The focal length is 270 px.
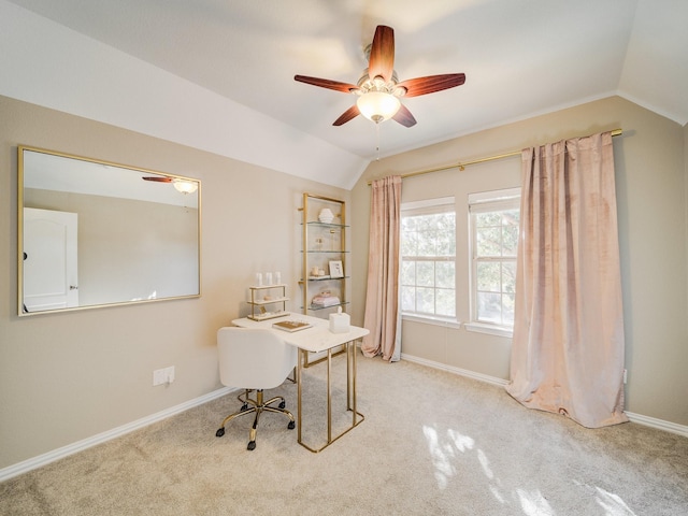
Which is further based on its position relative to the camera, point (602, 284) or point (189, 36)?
point (602, 284)

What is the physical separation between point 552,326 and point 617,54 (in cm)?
207

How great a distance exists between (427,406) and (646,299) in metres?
1.95

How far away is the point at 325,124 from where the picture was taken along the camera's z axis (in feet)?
9.28

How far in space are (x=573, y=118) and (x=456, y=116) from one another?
39.1 inches

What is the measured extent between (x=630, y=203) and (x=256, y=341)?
313 cm

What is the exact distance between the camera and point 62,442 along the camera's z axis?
6.07 feet

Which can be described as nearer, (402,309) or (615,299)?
(615,299)

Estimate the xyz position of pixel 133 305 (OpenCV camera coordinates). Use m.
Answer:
(-1.67, 0.38, 2.17)

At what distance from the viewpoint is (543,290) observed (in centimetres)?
250

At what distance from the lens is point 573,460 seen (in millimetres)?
1807

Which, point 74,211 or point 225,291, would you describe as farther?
point 225,291

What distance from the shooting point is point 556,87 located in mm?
2207

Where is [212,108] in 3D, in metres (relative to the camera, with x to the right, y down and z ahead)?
(-1.13, -1.29, 2.34)

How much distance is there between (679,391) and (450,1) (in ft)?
10.2

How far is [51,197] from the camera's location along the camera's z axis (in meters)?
1.83

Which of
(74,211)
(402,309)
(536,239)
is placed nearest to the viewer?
(74,211)

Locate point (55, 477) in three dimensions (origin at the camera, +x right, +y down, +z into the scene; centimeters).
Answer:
(-176, 134, 166)

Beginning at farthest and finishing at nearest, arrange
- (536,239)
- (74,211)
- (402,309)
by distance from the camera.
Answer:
(402,309), (536,239), (74,211)

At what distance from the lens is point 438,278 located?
3.40 m

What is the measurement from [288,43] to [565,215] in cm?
259

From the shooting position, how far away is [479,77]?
2088 millimetres

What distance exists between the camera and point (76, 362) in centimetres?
191
